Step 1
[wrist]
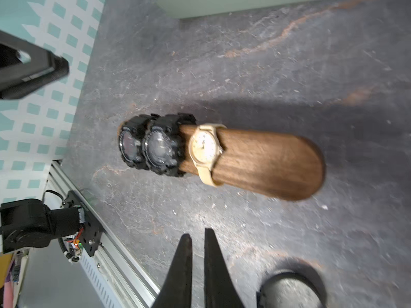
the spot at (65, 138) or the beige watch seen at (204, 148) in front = beige watch seen at (204, 148)
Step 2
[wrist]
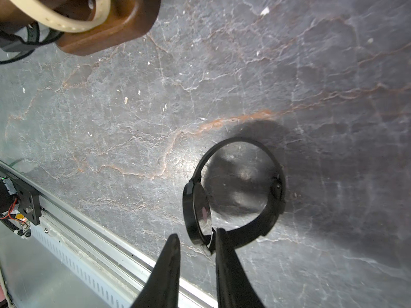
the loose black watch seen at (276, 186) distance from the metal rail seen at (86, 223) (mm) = 277
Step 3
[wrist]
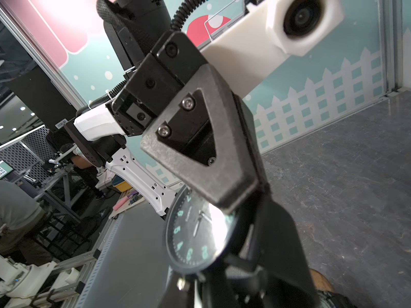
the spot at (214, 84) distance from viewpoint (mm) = 88
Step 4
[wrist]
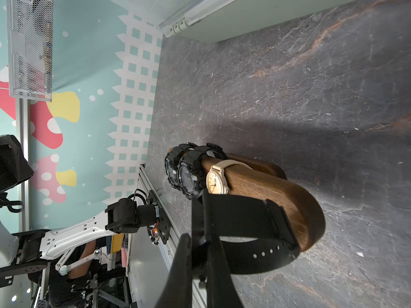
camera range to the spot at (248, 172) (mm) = 178
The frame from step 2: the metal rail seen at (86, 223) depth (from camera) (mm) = 253
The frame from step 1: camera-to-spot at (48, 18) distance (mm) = 491
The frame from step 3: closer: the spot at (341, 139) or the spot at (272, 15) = spot at (272, 15)
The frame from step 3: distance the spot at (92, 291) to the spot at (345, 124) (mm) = 1004
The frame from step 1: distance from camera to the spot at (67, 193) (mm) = 488
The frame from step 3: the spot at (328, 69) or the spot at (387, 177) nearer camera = spot at (387, 177)
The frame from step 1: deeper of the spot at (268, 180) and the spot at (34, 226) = spot at (34, 226)
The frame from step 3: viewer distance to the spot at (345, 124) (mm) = 603
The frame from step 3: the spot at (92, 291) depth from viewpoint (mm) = 579
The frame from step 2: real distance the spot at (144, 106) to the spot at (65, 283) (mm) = 395
